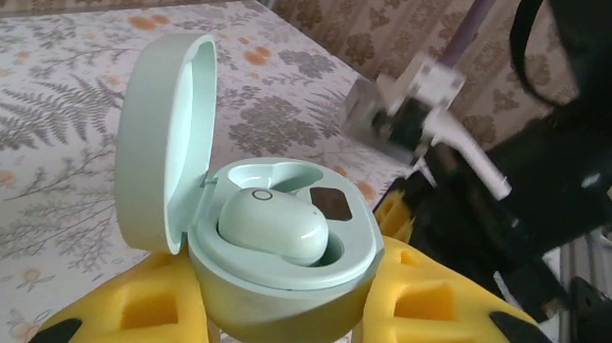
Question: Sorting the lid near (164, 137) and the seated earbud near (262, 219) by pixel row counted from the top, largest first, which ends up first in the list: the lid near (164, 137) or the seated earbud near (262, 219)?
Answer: the seated earbud

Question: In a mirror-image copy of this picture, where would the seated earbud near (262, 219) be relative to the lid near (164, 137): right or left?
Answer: left

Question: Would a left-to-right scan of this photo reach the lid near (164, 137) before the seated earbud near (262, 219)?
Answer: yes

